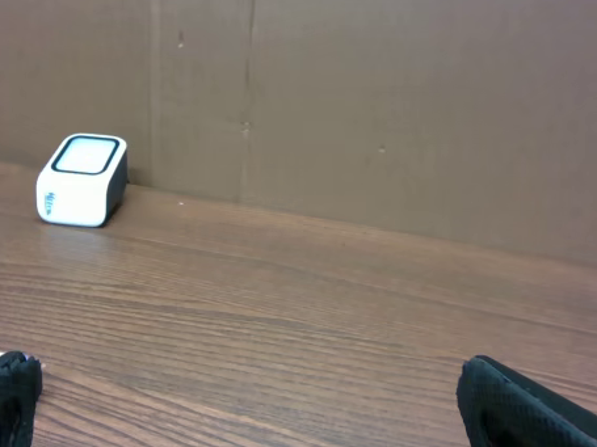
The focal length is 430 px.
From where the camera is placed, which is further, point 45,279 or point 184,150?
point 184,150

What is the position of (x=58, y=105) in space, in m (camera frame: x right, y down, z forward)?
(-0.385, -0.190, 0.644)

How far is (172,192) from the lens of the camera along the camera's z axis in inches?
26.48

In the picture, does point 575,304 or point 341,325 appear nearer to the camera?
point 341,325

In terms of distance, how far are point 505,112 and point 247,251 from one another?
0.370 metres

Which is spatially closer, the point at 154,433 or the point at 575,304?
the point at 154,433

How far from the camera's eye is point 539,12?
0.512 meters

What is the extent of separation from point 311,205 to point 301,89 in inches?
6.66

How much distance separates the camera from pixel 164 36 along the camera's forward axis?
1.894 feet

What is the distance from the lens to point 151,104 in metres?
0.620

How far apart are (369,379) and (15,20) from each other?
0.699 m

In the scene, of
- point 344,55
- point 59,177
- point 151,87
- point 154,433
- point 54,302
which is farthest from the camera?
point 151,87

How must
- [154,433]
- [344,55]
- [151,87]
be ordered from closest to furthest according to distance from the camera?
[154,433], [344,55], [151,87]

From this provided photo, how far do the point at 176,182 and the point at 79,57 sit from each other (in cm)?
23.7

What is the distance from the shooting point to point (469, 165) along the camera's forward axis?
59.3 cm

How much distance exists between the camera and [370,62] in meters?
0.557

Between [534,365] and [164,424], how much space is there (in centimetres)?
33.3

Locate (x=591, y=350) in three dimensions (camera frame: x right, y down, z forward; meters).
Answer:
(0.287, 0.126, 0.448)

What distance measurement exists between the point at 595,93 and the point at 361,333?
41.0cm

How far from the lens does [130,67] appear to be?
60.2cm

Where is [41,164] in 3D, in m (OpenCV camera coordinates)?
(-0.444, -0.102, 0.692)

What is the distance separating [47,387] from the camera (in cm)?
30.0

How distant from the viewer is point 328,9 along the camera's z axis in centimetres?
53.8
